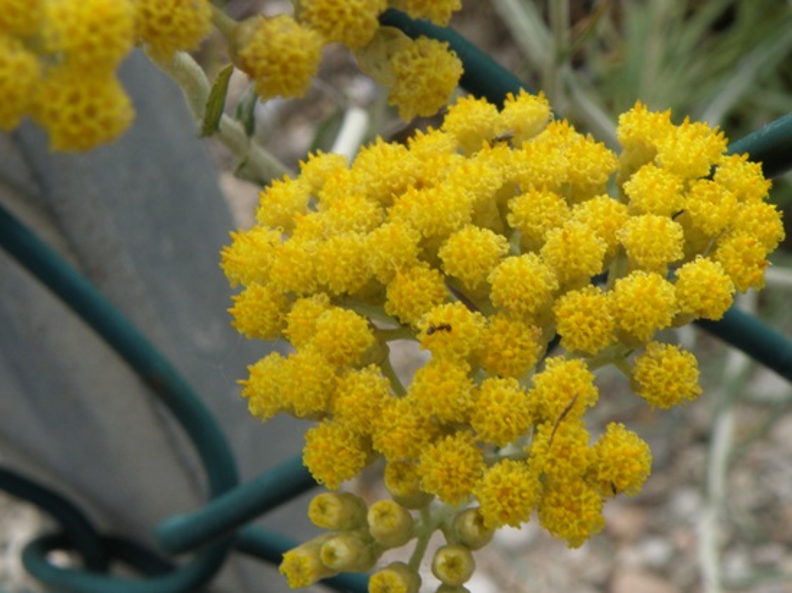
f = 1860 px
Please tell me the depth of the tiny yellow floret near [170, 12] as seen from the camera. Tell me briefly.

The tiny yellow floret near [170, 12] sits 5 in from the camera.

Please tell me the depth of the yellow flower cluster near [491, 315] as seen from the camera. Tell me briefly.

The yellow flower cluster near [491, 315] sits 6 in from the camera.

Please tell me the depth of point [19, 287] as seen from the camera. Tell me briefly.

Point [19, 287] sits 8 in from the camera.

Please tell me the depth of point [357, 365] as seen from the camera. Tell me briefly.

Point [357, 365] sits 6 in from the camera.

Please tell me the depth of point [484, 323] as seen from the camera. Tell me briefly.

Point [484, 323] sits 6 in from the camera.

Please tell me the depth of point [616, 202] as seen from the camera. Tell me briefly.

Point [616, 202] sits 6 in from the camera.

